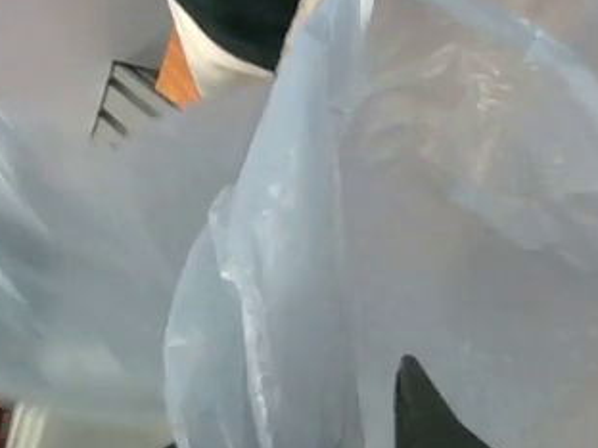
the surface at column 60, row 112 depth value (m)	0.734
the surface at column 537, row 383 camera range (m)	0.319
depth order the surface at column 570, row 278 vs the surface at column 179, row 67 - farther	surface at column 179, row 67
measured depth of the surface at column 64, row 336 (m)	0.137
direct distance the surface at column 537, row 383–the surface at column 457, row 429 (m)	0.231
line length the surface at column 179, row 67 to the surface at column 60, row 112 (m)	0.136
